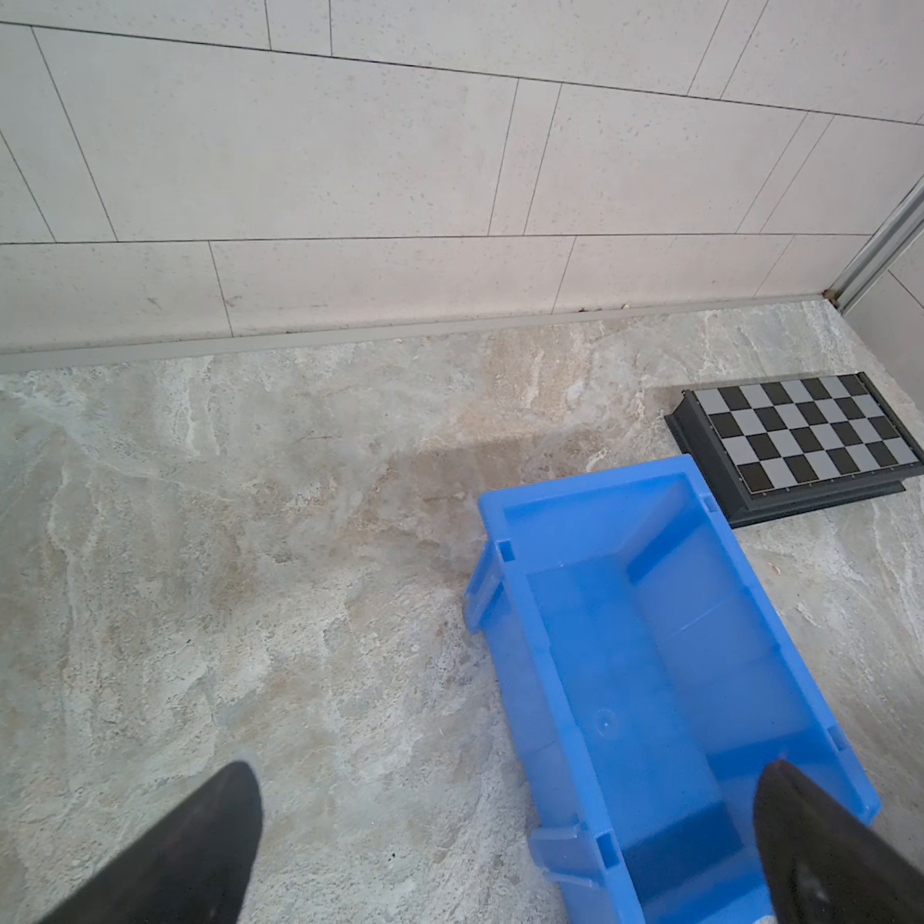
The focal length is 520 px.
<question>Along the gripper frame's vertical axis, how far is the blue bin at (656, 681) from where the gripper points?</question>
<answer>down: 0.219m</answer>
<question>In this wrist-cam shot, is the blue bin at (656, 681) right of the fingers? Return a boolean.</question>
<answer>true</answer>
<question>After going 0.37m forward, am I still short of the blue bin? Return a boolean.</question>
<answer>false</answer>
